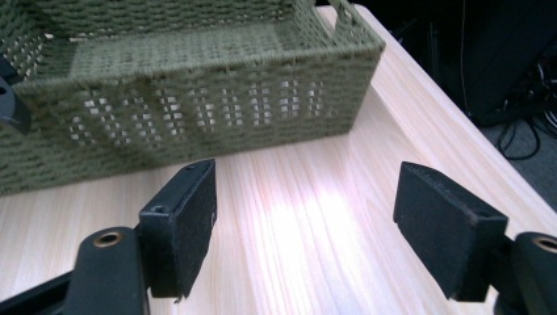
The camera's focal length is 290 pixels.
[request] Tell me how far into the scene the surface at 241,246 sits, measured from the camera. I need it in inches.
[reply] 10.0
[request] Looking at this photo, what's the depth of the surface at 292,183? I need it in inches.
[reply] 11.6
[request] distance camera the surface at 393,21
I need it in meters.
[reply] 1.505
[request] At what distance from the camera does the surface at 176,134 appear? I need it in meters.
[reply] 0.267
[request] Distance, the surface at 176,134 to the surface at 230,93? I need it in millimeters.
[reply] 67
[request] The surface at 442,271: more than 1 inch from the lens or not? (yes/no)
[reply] yes
